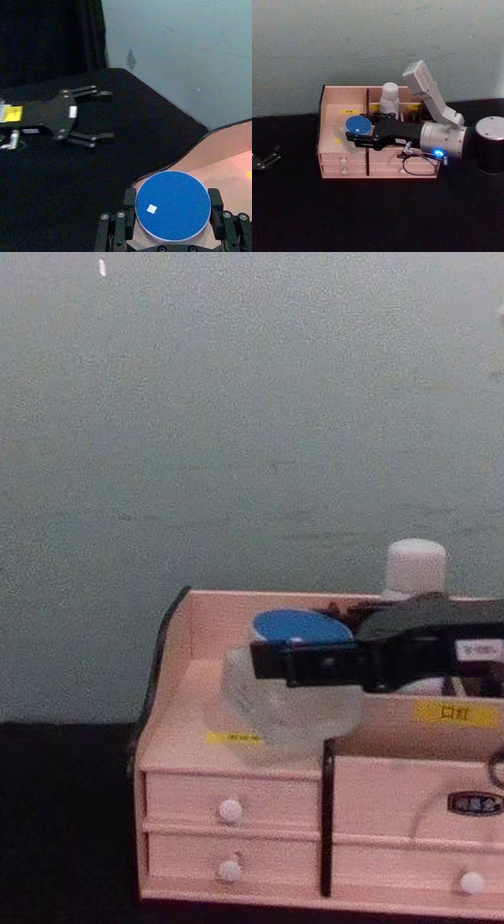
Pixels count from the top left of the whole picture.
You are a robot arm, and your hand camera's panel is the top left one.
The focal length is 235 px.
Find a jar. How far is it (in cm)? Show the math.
Pixel: (173, 205)
Edges: (135, 206), (210, 206)
Size in the image = 210 - 135 = 75 px
Real size ≈ 4.6 cm
Distance from the camera = focal length * real size / size in the image = 235 * 4.6 / 75 = 14.4 cm
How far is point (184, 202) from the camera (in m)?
0.143
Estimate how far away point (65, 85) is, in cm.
72.3
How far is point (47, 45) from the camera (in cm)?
85.1
